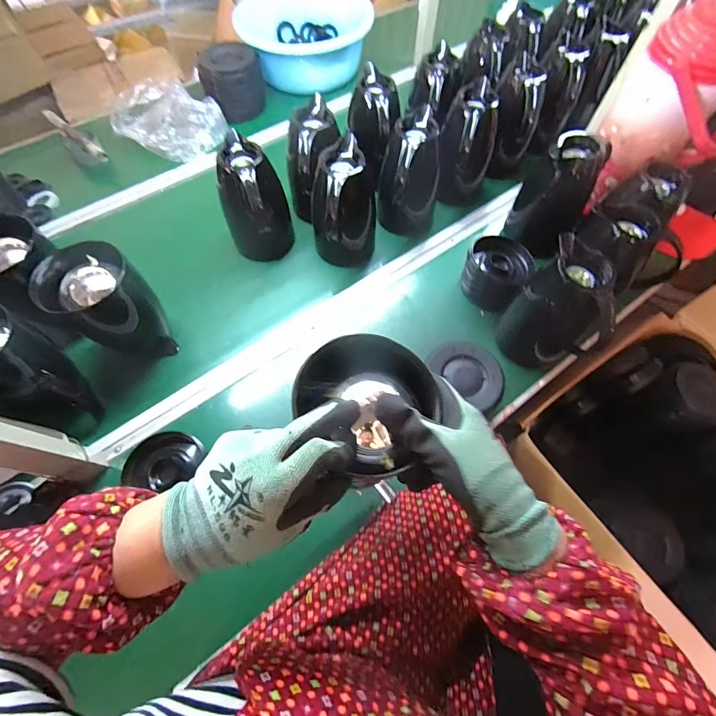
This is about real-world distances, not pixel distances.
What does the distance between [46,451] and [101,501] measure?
1.089 feet

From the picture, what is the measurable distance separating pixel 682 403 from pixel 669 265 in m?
0.29

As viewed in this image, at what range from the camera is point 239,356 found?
0.67 m

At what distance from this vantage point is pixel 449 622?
39.7 centimetres

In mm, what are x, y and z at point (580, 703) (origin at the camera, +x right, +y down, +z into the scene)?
(138, 214, 218)

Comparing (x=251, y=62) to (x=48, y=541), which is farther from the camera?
(x=251, y=62)

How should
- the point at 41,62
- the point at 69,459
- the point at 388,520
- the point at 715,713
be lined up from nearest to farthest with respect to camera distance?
the point at 715,713
the point at 388,520
the point at 69,459
the point at 41,62

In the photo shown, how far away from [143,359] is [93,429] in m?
0.14

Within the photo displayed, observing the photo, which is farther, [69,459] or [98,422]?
[98,422]

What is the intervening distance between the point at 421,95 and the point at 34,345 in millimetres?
872

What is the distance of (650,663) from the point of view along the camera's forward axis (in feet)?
0.73

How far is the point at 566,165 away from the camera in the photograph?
623mm

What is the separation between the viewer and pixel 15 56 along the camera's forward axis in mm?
1153

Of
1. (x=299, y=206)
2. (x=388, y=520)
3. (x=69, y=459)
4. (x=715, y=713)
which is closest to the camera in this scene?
(x=715, y=713)

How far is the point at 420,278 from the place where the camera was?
72.6cm

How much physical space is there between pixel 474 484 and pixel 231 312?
0.58 meters

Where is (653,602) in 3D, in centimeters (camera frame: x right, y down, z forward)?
(45.3, 37.4, 54.0)

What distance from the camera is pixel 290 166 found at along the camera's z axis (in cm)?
71.1

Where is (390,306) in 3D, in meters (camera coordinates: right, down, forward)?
(0.065, -0.104, 0.711)

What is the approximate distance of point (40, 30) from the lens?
1.24 meters

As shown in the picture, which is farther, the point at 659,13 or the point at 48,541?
the point at 659,13

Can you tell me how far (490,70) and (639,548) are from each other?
101.0 centimetres

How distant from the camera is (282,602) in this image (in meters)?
0.42
